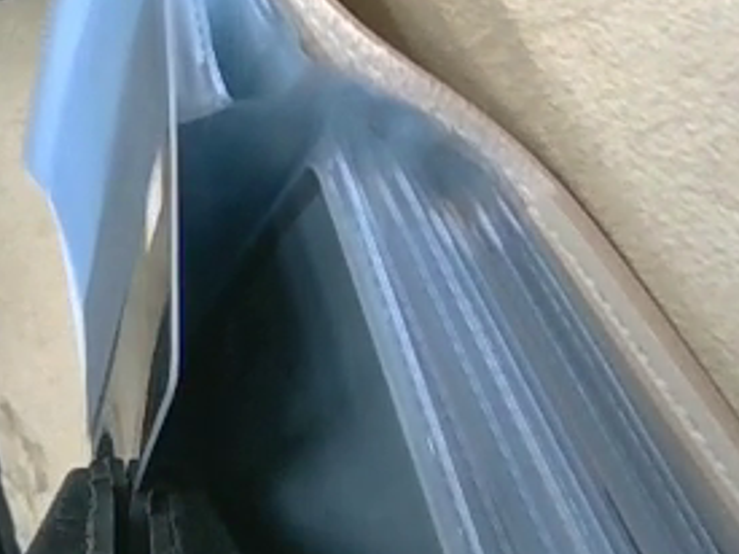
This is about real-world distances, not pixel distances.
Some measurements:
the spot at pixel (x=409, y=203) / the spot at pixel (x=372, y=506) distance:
3 centimeters
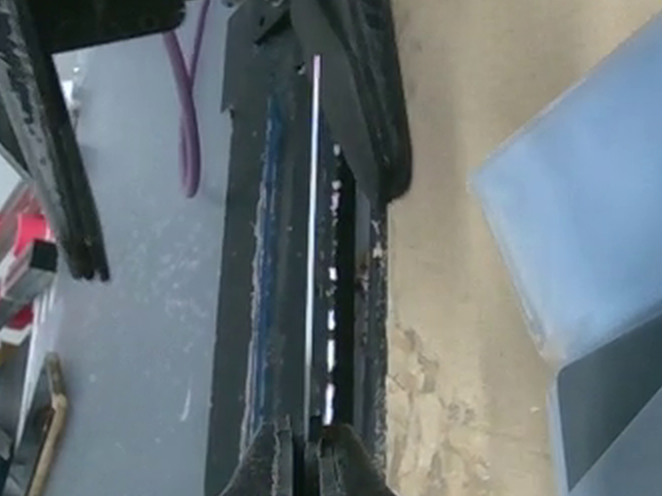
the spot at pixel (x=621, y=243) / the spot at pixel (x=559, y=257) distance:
2 centimeters
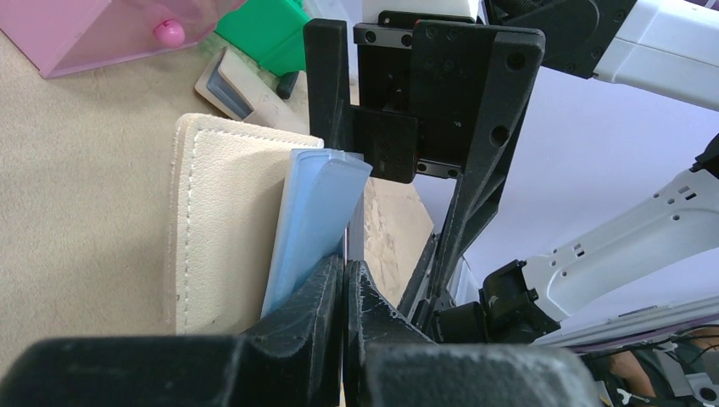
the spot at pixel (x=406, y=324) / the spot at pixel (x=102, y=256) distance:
18 centimeters
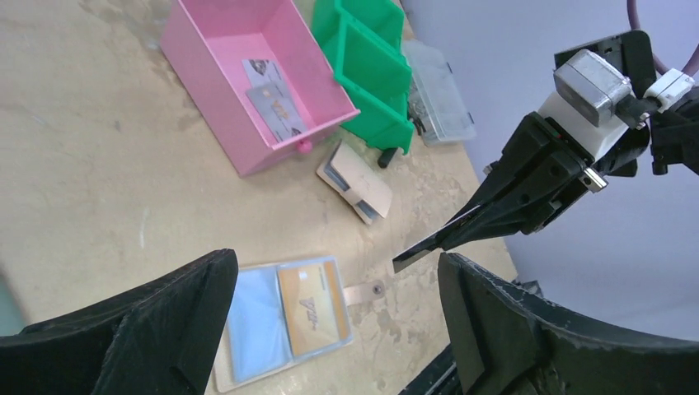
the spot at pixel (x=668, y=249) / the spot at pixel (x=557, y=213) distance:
47 centimeters
